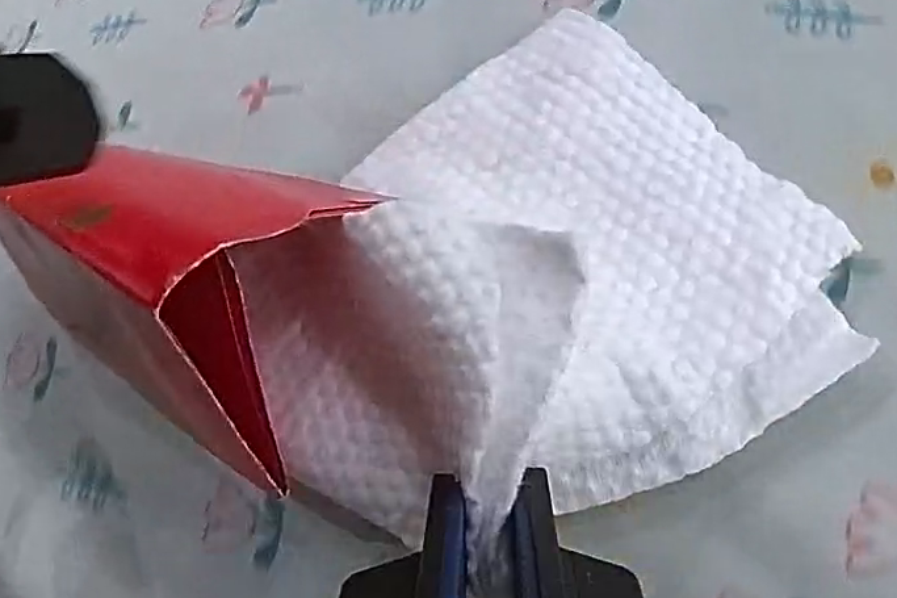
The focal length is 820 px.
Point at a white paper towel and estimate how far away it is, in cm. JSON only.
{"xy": [447, 299], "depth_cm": 10.7}
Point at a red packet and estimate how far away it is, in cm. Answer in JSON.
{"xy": [126, 245], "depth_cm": 9.7}
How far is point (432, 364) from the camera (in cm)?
11.0
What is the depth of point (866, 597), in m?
0.12
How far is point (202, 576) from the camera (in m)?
0.15
